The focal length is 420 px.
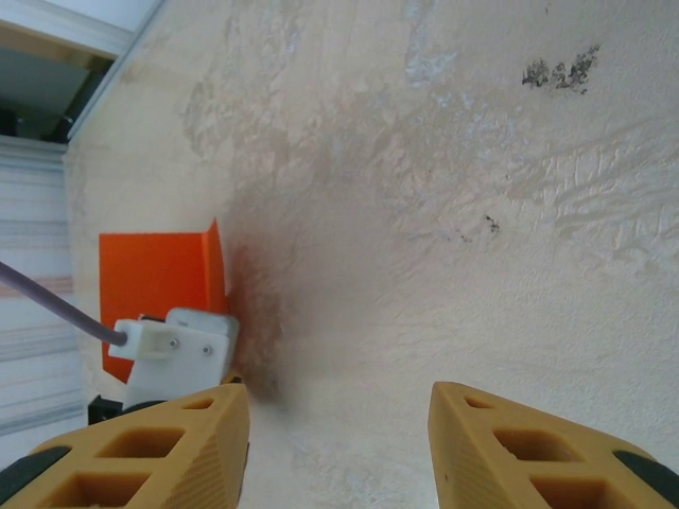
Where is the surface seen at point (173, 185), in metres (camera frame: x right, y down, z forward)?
(-0.178, -0.073, 0.452)

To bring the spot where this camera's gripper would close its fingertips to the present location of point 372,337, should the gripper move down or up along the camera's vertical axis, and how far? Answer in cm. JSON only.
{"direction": "down", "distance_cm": 2.0}

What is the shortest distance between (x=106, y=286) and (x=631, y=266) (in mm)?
334

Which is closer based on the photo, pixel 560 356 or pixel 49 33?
pixel 560 356

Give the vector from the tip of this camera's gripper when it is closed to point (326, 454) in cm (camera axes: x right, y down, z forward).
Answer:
(-0.8, 11.0, 20.2)

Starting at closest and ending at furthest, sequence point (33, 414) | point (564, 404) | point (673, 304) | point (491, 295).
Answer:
point (673, 304) < point (564, 404) < point (491, 295) < point (33, 414)

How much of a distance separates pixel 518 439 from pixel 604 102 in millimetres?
163

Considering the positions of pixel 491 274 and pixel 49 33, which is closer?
pixel 491 274

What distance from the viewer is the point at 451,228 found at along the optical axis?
22.6cm

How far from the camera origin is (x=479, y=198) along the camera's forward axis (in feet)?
0.705

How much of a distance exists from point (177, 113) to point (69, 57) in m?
0.328

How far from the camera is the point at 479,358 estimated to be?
8.52 inches

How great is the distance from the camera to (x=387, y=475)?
25.8cm

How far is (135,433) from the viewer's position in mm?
71

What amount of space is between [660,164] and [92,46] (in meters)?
0.708

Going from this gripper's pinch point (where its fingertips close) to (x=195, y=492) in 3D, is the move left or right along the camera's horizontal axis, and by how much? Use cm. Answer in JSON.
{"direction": "left", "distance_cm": 2.2}

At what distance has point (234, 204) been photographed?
1.211 feet

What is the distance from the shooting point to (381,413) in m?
0.261

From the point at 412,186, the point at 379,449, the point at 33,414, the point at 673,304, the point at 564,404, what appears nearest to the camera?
the point at 673,304

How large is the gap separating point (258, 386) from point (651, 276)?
286 mm

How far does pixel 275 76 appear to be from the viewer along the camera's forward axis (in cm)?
32.8

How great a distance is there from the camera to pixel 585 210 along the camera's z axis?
18.1 cm

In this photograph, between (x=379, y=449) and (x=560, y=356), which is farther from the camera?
(x=379, y=449)

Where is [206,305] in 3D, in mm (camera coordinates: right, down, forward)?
(-100, 41, 318)

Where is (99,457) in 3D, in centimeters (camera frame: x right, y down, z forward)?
(-3.6, 3.1, 6.3)

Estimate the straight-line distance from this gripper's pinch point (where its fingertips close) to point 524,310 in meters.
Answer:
0.139

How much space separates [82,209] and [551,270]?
2.358 ft
